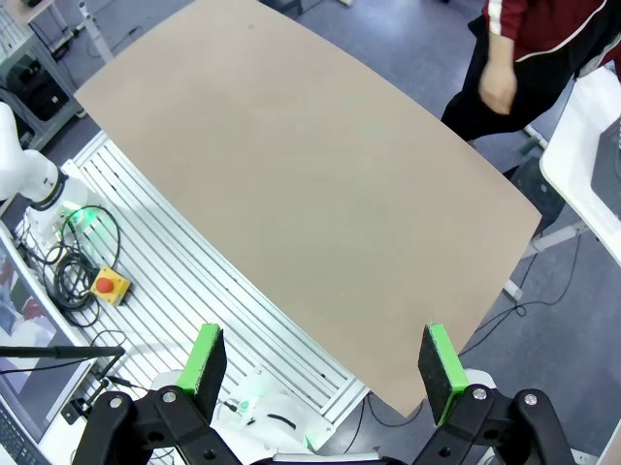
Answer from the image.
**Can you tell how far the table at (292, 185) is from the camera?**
0.747 m

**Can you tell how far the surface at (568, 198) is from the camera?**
0.798 m

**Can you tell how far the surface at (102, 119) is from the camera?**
0.772 m

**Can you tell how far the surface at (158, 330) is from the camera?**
0.789 m

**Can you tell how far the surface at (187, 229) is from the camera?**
0.853 m

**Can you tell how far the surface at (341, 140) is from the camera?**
0.780 m

